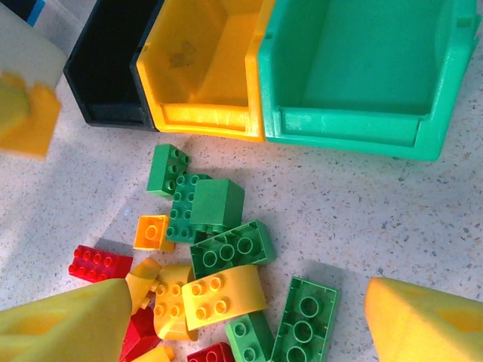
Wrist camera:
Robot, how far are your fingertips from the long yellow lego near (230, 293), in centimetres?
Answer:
From the fingertips, the distance to the long yellow lego near (230, 293) comes to 11.7 cm.
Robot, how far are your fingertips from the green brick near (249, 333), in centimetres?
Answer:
From the fingertips, the distance to the green brick near (249, 333) comes to 12.4 cm.
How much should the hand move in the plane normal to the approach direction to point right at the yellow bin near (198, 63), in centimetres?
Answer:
The alignment correction needed for the yellow bin near (198, 63) in gripper coordinates is 5.0 cm left and 4.8 cm up.
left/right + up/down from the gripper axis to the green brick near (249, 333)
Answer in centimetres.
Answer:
In the end effector's frame, pointing the fingers straight at the green brick near (249, 333) calls for a shift of 0.3 cm right and 10.6 cm down.
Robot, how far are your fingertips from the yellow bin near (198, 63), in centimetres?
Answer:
From the fingertips, the distance to the yellow bin near (198, 63) comes to 28.3 cm.
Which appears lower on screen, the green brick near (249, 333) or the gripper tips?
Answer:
In the shot, the green brick near (249, 333) appears lower than the gripper tips.
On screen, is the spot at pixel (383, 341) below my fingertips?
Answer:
Yes.
